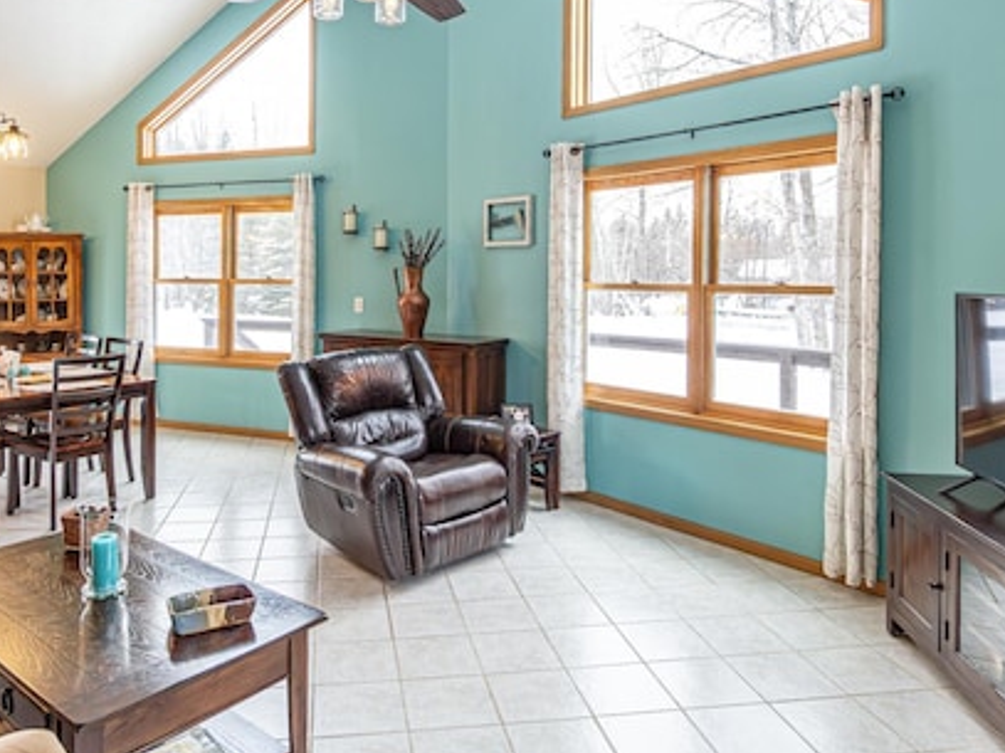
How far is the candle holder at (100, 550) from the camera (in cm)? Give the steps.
Edge pixels: (101, 504), (104, 599)
True size ~ 27.7 cm
Size in pixels = sqrt((104 - 101)**2 + (599 - 504)**2) = 95 px
Focal length ~ 740 px
Distance = focal length * true size / size in pixels = 740 * 27.7 / 95 = 215.8 cm
